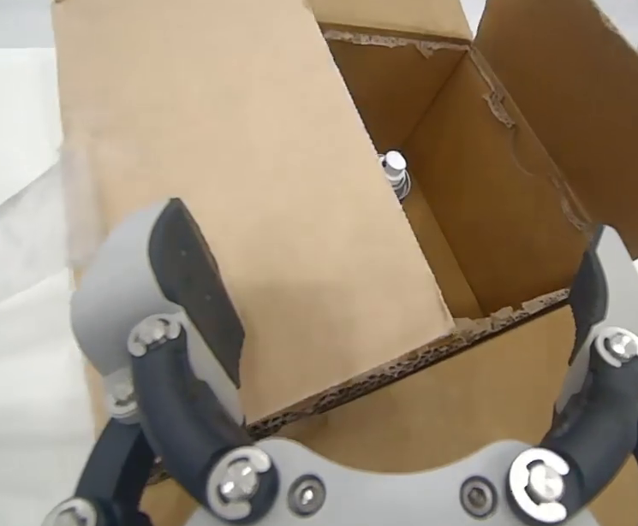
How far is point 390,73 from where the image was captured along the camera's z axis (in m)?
0.326

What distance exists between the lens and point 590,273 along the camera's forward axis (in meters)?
0.092

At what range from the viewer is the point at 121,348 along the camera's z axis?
0.094m

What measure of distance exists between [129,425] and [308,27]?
15.8 centimetres

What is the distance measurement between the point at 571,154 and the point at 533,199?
5.1cm

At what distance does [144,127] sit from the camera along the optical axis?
0.176 m

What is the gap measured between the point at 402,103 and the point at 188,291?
1.081 feet

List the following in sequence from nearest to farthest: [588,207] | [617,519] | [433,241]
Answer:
[617,519], [588,207], [433,241]

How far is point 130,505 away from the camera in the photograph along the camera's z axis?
88 mm

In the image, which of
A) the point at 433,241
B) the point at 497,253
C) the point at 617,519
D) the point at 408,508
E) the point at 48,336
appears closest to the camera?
the point at 408,508

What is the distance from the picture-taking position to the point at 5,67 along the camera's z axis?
1.228ft

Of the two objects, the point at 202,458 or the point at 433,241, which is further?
the point at 433,241

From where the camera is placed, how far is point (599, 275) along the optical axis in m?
0.088

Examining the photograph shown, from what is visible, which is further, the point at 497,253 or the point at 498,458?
the point at 497,253

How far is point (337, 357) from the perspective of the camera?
5.50 inches

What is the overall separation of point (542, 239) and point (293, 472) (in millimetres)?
303

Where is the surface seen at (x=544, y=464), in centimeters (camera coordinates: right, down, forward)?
(3.4, 3.1, 6.1)

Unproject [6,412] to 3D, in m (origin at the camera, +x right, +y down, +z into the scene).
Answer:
(-0.189, 0.090, 0.283)

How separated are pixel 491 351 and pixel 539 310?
0.169 feet

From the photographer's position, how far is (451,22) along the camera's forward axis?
1.036 ft

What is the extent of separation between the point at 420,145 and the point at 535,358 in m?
0.274

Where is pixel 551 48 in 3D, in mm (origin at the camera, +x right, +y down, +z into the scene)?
(157, -147, 242)

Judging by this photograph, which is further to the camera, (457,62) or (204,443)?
(457,62)
